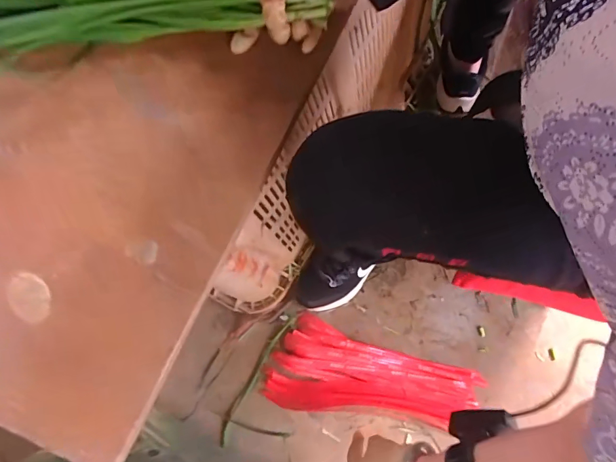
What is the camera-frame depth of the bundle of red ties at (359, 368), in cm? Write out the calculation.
Edges: (282, 339), (477, 408)
Actual size across the view ≈ 37.3 cm
Size in pixels = √((477 - 282)² + (408 - 339)²) = 207 px
Focal length ≈ 390 px
Distance = focal length × actual size / size in pixels = 390 × 37.3 / 207 = 70.3 cm
